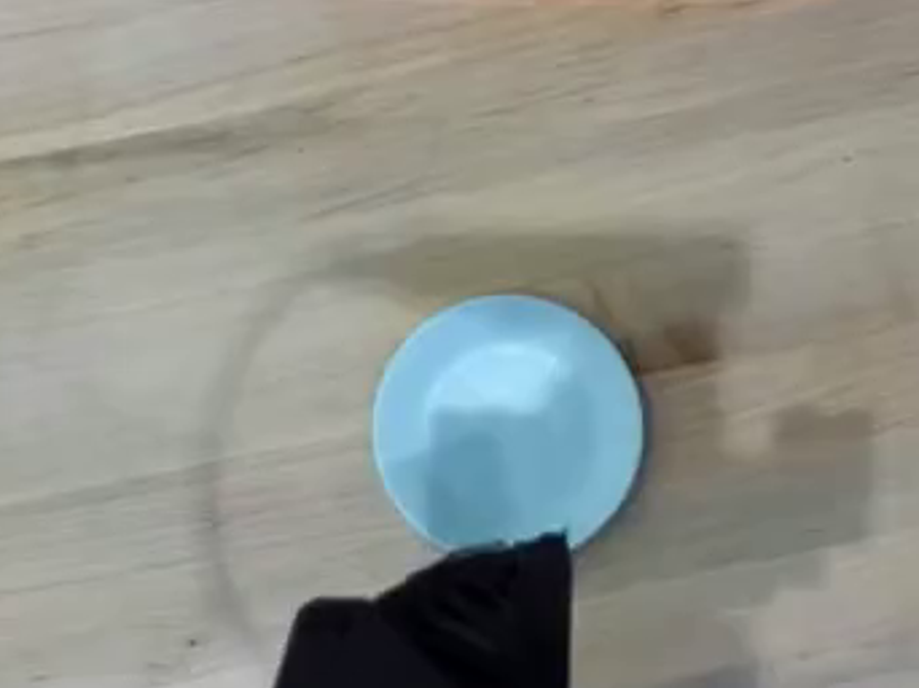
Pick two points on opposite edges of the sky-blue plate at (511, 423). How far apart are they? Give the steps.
Physical size ≈ 11.6 cm
Opposite edges: (371, 425), (642, 419)
Apparent size = √((642 - 371)² + (425 - 419)²) = 271 px
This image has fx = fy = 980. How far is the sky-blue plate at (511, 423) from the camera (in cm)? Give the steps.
Depth = focal length · physical size / apparent size = 980 · 11.6 / 271 = 41.9 cm
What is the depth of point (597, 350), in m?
0.415
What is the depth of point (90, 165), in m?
0.403
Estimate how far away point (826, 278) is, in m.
0.425
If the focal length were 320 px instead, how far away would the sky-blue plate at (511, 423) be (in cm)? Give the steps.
Depth = focal length · physical size / apparent size = 320 · 11.6 / 271 = 13.7 cm
